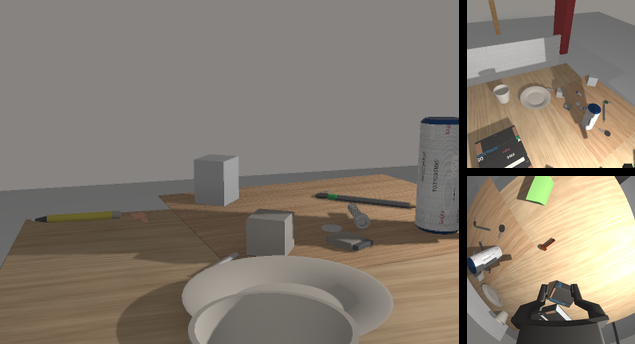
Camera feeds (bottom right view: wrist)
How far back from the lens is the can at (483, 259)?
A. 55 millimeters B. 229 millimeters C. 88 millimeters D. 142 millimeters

B. 229 millimeters

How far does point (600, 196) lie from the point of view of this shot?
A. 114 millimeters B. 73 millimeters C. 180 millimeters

C. 180 millimeters

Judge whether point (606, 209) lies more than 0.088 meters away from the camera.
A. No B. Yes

B. Yes

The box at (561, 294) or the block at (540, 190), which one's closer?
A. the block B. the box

A. the block

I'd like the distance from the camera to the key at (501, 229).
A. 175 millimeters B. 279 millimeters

B. 279 millimeters

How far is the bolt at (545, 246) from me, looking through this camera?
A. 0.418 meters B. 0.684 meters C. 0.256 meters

C. 0.256 meters

